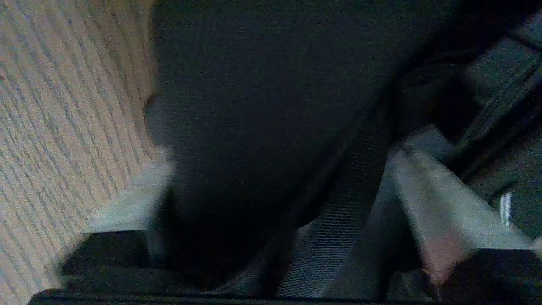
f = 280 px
Q1. is the camera less than 280 mm away from pixel (67, 32)
A1. yep

Q2. how far away is pixel (73, 95) from the camera in this shot
A2. 121 mm

Q3. What depth would a depth sensor at the camera report for pixel (96, 117)?
A3. 128 mm

Q4. Give the 3D distance separating pixel (103, 17) and pixel (96, 117).
A4. 44 mm

Q5. Give me the range from the camera to pixel (32, 27).
A5. 108 mm

